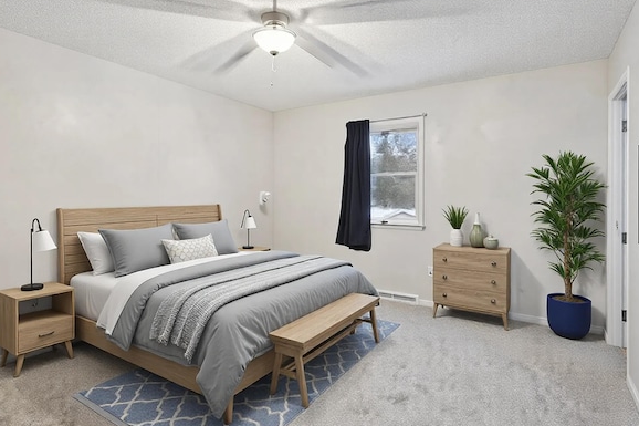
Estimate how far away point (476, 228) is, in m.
3.980
